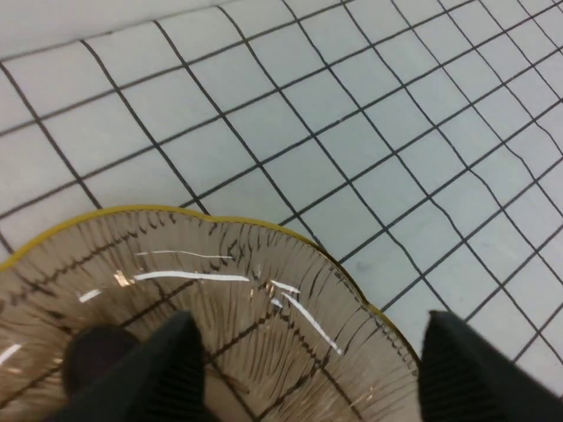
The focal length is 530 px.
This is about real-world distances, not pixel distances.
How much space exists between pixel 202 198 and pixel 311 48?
0.16 m

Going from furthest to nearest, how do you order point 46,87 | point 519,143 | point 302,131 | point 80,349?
1. point 519,143
2. point 302,131
3. point 46,87
4. point 80,349

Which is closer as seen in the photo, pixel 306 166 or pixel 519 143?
pixel 306 166

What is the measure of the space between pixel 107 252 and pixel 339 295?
0.397ft

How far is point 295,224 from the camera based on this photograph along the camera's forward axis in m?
0.34

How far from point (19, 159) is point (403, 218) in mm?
244

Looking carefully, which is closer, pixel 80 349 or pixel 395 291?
pixel 80 349

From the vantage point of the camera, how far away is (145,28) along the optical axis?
1.160 feet

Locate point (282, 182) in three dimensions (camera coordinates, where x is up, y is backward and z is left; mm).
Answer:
(19, -352, -1)

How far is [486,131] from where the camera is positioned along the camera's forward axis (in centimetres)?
44.0

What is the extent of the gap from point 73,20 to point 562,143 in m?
0.40

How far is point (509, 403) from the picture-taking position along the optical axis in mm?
77

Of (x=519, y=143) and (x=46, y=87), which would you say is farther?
(x=519, y=143)

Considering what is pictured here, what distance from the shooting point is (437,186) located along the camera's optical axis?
39.8 centimetres

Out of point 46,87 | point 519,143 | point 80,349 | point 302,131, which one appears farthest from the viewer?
point 519,143

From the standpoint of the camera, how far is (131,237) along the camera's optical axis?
0.26 m

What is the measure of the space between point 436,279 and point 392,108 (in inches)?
5.56

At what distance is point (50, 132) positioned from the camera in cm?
30.3

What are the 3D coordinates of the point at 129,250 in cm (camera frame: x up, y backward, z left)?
(-1.9, -25.9, 7.3)

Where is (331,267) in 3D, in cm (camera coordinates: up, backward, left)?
(-3.1, -28.6, -2.7)

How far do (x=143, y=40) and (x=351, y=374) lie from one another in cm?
24.7

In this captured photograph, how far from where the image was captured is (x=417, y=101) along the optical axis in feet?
1.41

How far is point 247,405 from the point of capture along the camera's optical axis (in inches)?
10.99
